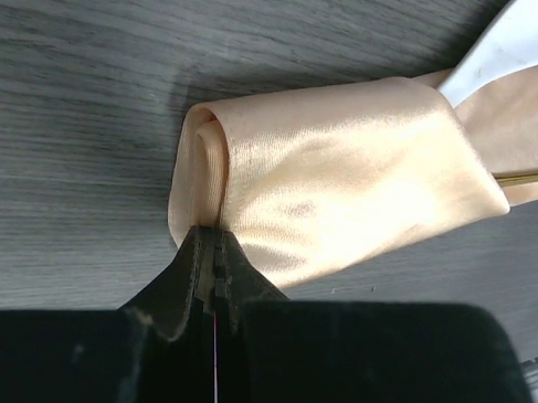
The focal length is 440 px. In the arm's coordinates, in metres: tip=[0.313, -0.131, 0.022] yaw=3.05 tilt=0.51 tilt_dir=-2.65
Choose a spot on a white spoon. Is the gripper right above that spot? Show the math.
White spoon: at (531, 33)
Where the gripper would land: (200, 220)
Gap right in the picture ≈ 0.136 m
Gap up in the picture ≈ 0.055 m
Picture right, in the arm's axes = (cos(yaw), sin(yaw)) = (cos(3.05), sin(3.05)) = (-0.996, 0.091)
Picture up, in the arm's axes = (-sin(yaw), cos(yaw)) = (-0.091, -0.996)
Move = gap right · picture right + gap up · picture up = 0.136 · (-0.996, 0.091) + 0.055 · (-0.091, -0.996) = (-0.140, -0.042) m
New position = tip + move = (0.313, -0.131) + (-0.140, -0.042) = (0.173, -0.173) m
Distance to move = √((-0.140)² + (-0.042)²) = 0.146 m
Lined up (within 0.02 m)? 0.146 ≥ 0.02, so no
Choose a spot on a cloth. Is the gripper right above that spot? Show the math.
Cloth: at (329, 177)
Where the gripper would land: (200, 220)
Gap right in the picture ≈ 0.040 m
Gap up in the picture ≈ 0.019 m
Picture right, in the arm's axes = (cos(yaw), sin(yaw)) = (cos(3.05), sin(3.05)) = (-0.996, 0.091)
Picture up, in the arm's axes = (-sin(yaw), cos(yaw)) = (-0.091, -0.996)
Move = gap right · picture right + gap up · picture up = 0.040 · (-0.996, 0.091) + 0.019 · (-0.091, -0.996) = (-0.042, -0.015) m
New position = tip + move = (0.313, -0.131) + (-0.042, -0.015) = (0.271, -0.146) m
Distance to move = √((-0.042)² + (-0.015)²) = 0.045 m
Lined up (within 0.02 m)? 0.045 ≥ 0.02, so no
